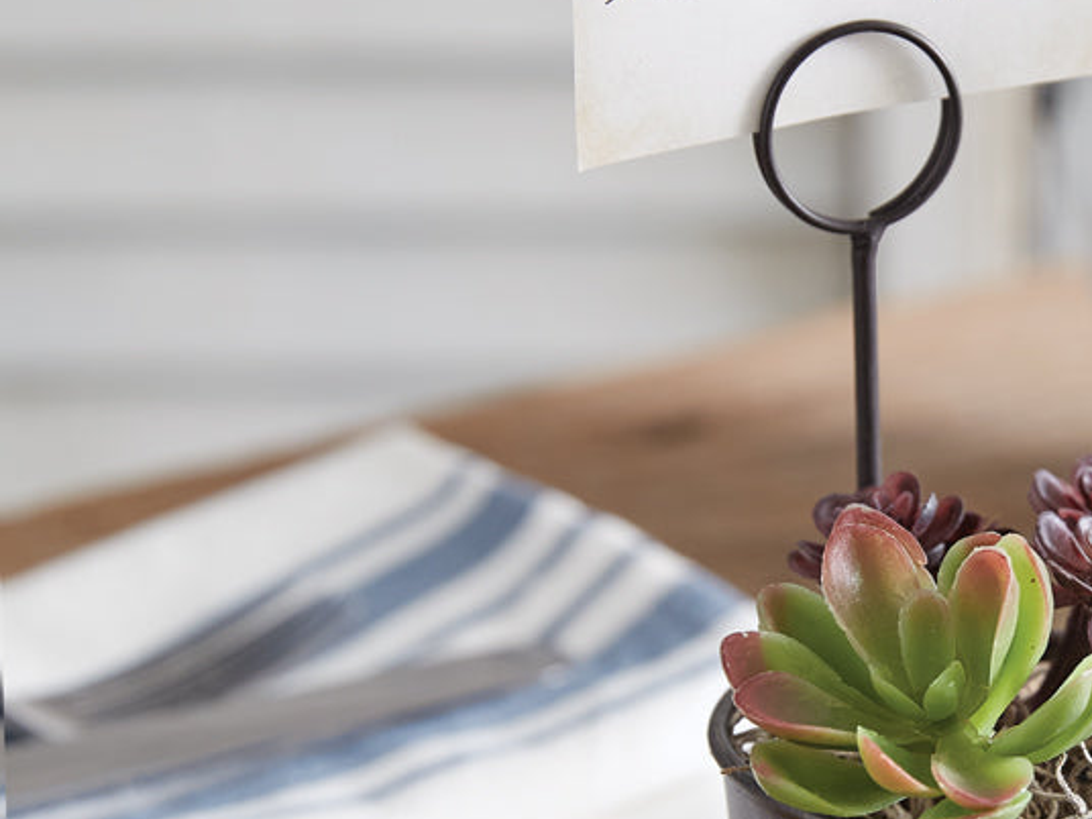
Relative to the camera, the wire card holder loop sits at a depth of 507 millimeters.
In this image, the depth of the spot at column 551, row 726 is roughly 628 millimeters.
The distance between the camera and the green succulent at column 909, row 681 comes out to 466 millimeters.
